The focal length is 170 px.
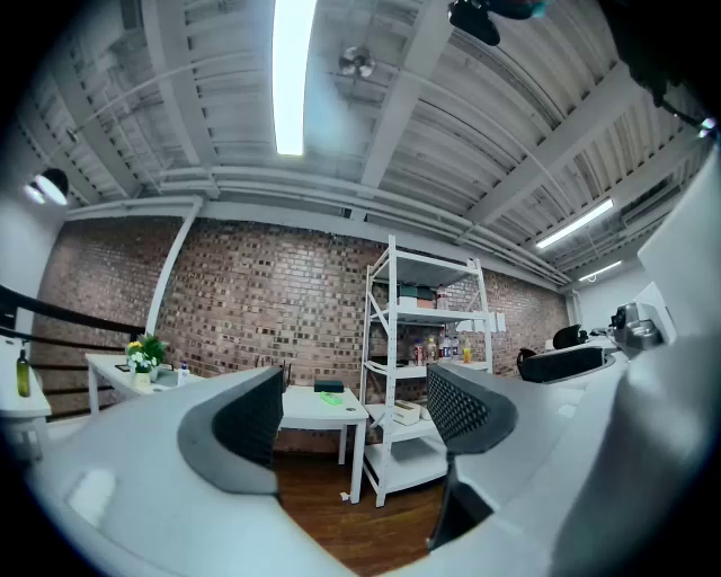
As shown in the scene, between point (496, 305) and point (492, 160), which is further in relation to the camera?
point (496, 305)

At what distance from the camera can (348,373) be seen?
1471 mm

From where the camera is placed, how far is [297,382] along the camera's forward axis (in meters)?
1.329

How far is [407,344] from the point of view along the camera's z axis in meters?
1.713

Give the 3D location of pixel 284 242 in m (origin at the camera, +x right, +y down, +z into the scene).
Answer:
(-0.814, -0.449, 1.693)

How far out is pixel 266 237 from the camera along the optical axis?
1.654 meters

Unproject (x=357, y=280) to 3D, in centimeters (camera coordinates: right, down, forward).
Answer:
(-3.5, -5.3, 178.9)

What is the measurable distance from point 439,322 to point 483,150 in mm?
1954

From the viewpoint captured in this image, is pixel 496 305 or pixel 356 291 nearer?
pixel 356 291

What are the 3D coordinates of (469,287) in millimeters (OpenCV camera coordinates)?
(1591, 44, 2255)

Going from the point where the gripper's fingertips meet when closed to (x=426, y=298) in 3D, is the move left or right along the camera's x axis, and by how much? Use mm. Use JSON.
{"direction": "right", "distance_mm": 487}

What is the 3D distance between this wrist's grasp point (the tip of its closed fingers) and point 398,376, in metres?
1.047

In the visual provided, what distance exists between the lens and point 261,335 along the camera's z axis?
137.0 centimetres

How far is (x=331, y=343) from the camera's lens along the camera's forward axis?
1522 mm

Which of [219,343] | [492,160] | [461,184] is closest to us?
[219,343]

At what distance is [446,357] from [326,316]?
111.4 cm

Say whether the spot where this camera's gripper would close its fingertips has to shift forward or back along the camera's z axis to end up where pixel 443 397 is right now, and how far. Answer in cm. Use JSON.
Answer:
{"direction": "back", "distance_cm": 4.4}

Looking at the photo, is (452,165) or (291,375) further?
(452,165)

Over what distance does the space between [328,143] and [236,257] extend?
1.487 metres

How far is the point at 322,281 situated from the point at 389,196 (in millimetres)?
1086

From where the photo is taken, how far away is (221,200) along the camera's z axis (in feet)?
5.322

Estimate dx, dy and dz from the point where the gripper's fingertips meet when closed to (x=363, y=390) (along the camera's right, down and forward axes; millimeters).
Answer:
(13, 907, 1289)

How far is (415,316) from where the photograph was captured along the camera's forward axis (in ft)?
4.042

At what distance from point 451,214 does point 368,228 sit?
991 mm

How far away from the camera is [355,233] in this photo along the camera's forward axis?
1956 millimetres

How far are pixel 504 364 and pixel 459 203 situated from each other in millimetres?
2513

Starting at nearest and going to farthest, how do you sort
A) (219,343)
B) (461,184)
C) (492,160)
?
(219,343), (492,160), (461,184)
